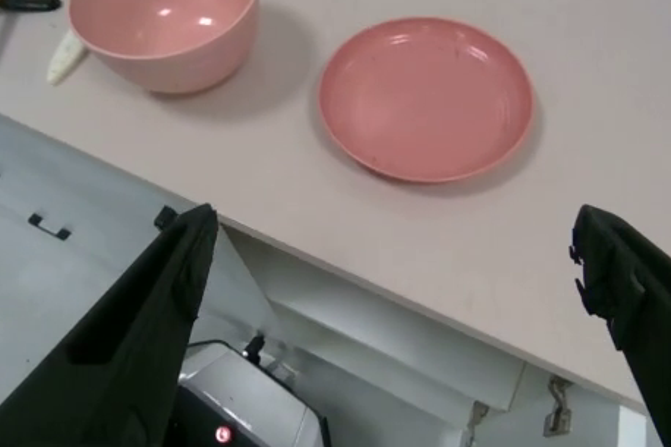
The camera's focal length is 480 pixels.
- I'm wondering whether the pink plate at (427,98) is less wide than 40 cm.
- yes
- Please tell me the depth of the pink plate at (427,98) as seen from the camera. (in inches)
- 15.4 in
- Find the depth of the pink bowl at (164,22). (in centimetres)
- 41.9 cm
